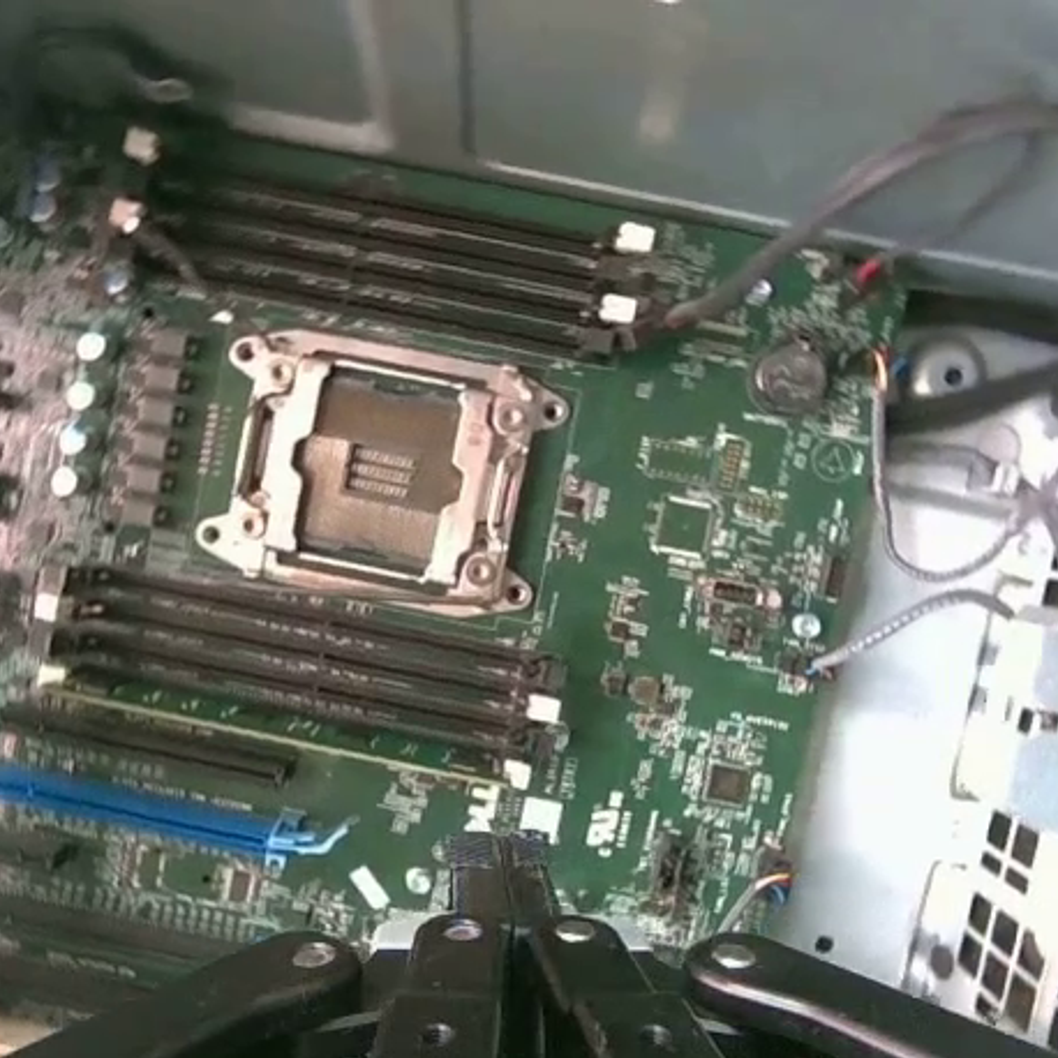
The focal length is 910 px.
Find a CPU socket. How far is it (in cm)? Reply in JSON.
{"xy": [382, 467], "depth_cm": 27.4}
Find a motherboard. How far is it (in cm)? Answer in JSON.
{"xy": [324, 541], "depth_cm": 27.5}
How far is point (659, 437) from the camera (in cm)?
27.3
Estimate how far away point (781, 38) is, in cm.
17.7
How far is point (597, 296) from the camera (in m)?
0.264
